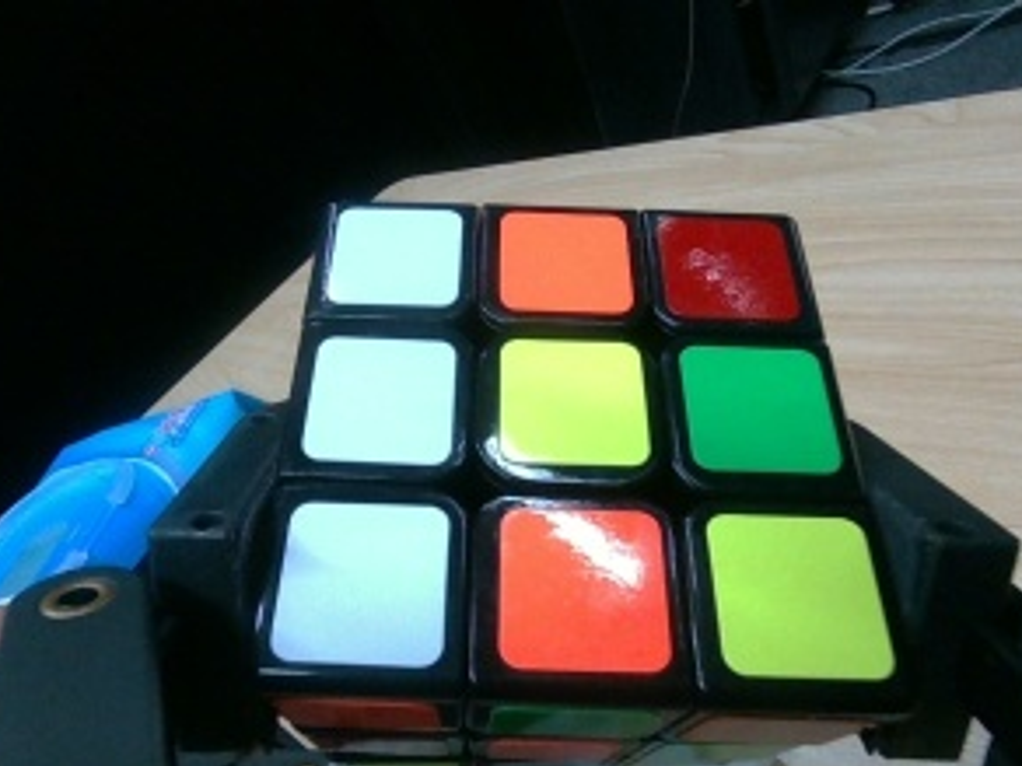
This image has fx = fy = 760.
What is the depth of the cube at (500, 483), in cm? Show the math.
Physical size ≈ 6.0 cm
Endpoints: (277, 479), (861, 490)
Size in pixels = √((861 − 277)² + (490 − 479)²) = 584 px
Depth = focal length × physical size ÷ size in pixels = 760 × 6.0 ÷ 584 = 7.8 cm
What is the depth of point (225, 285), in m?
0.956
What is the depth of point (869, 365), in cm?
27.6
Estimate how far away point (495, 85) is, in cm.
130.6
